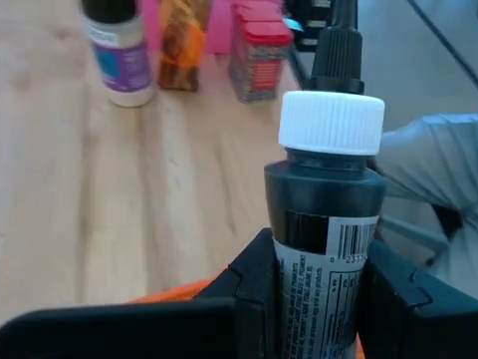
The snack bag at column 176, row 69, when compared with the white cap at column 332, row 121 in the photo, sits on the left.
compared to the small bottle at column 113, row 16, the white cap at column 332, row 121 is more to the right in this shot.
In image terms, the vertical direction the white cap at column 332, row 121 must move to reach the small bottle is up.
Distance to the camera of the small bottle, compared with the white cap at column 332, row 121: farther.
